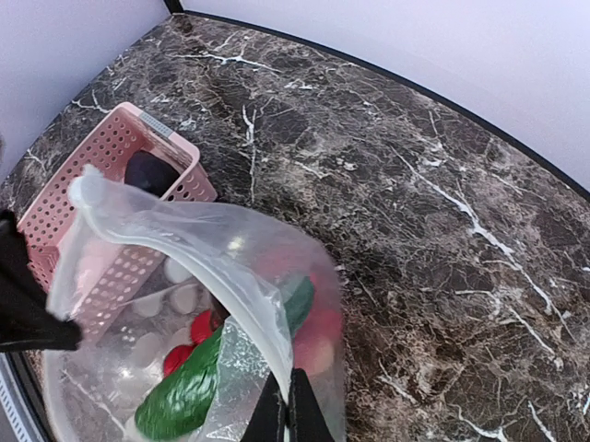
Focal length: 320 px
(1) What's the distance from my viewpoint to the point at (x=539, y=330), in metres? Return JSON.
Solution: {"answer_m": 0.253}
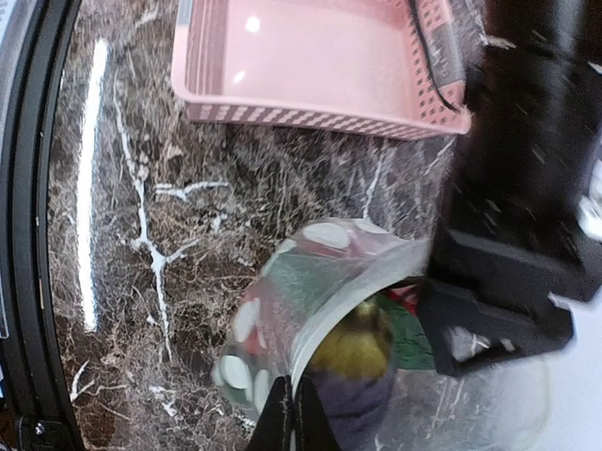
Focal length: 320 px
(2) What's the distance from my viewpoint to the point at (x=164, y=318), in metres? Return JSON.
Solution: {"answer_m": 0.285}
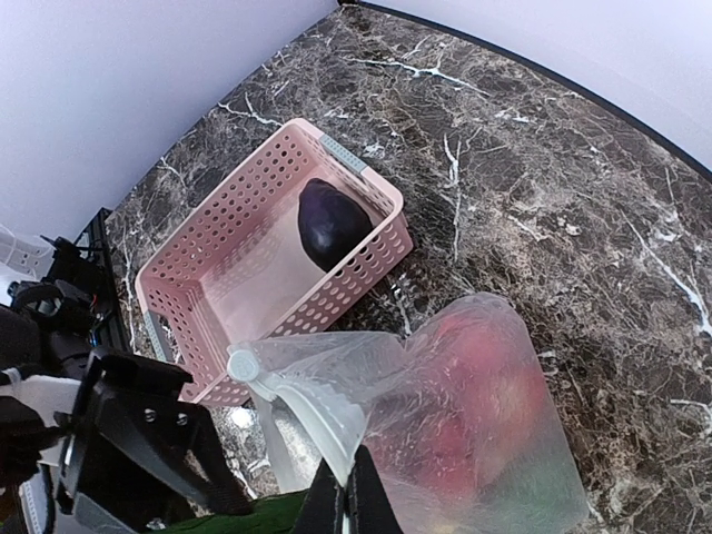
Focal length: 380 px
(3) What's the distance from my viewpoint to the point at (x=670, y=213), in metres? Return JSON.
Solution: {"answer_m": 0.292}
